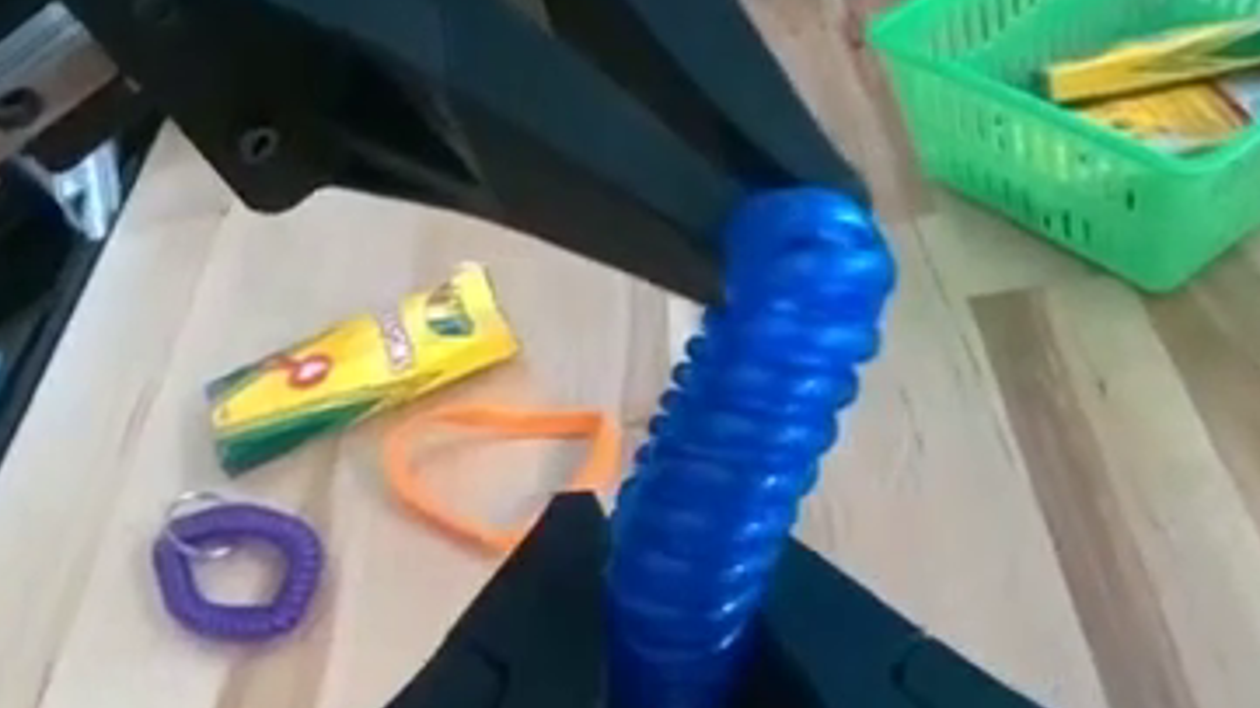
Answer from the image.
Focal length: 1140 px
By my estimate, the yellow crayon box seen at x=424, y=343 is 35 cm from the camera.
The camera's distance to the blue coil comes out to 8 cm.
